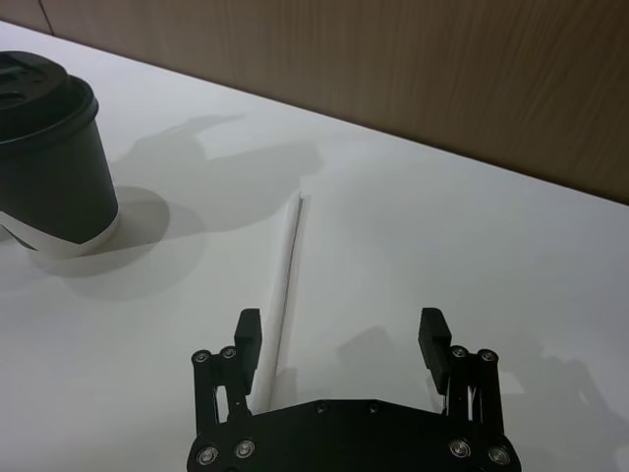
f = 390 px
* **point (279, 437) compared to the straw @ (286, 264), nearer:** point (279, 437)
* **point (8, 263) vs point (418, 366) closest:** point (418, 366)
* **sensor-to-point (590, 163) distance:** 30.9 cm
